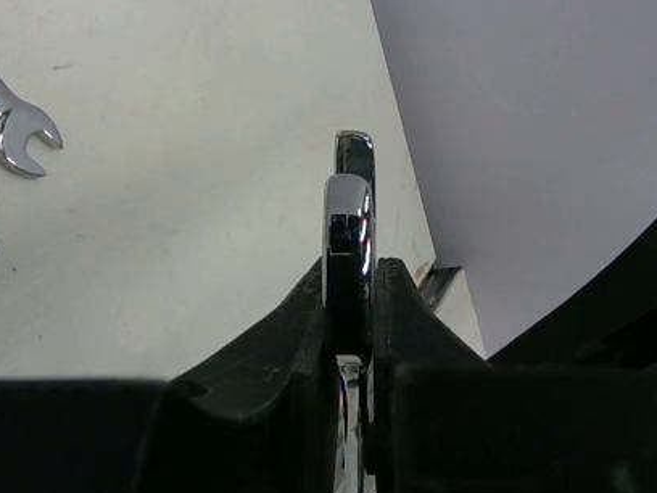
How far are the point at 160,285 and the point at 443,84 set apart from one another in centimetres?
43.6

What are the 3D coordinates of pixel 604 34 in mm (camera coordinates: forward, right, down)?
(578, 269, -206)

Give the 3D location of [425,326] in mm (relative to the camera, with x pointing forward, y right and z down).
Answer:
(99, 15, 12)

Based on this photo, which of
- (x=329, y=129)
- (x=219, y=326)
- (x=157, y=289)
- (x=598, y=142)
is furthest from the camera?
(x=598, y=142)

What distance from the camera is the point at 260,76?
0.426m

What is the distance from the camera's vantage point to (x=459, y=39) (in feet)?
2.084

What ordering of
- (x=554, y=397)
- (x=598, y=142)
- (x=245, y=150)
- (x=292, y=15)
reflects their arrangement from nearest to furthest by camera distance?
(x=554, y=397) < (x=245, y=150) < (x=292, y=15) < (x=598, y=142)

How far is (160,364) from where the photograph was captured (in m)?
0.323

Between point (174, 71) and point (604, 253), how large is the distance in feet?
1.646

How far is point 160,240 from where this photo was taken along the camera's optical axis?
0.332 m

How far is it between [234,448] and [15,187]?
0.812 feet

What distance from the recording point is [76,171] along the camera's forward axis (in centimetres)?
29.0

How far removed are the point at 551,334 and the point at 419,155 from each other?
1.882 ft

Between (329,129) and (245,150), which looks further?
(329,129)

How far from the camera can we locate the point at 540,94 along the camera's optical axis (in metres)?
0.623

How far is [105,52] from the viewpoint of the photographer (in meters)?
0.311

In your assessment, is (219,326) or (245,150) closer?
(219,326)

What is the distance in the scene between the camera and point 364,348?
11.2cm

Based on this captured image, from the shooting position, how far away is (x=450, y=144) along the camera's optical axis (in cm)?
68.2

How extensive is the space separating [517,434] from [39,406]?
0.083 ft

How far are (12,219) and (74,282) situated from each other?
3.9 cm

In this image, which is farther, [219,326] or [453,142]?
[453,142]

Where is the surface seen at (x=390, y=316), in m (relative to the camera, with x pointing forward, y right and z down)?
(0.104, 0.010, 0.011)
